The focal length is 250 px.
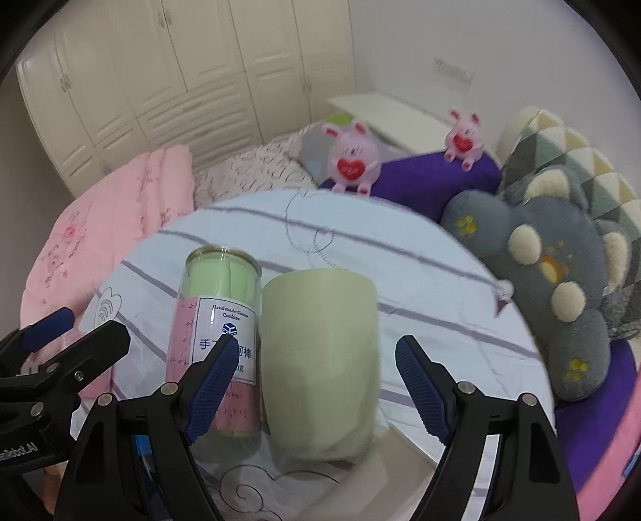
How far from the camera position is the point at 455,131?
50.4 cm

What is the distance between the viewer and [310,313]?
0.132m

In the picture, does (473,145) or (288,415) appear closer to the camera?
(288,415)

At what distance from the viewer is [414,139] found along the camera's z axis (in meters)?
0.834

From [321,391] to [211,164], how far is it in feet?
6.079

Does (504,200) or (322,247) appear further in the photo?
(504,200)

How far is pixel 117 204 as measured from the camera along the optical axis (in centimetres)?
70.8

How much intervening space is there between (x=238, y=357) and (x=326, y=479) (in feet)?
0.368

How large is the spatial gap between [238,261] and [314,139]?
3.266 ft

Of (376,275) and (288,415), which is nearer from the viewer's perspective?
(288,415)

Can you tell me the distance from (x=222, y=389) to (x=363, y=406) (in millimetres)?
73

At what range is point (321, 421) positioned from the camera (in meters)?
0.109

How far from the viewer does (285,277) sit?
0.145 metres

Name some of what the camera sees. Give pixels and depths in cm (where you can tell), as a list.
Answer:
- pale green cup (320, 360): 12.2 cm
- cookie jar (218, 332)

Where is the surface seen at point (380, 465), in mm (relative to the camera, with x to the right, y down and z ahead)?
(33, 96, 94)

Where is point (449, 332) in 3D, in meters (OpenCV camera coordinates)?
(0.109, 0.048, 0.177)

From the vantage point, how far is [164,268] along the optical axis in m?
0.252

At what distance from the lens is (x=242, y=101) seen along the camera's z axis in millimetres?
1318
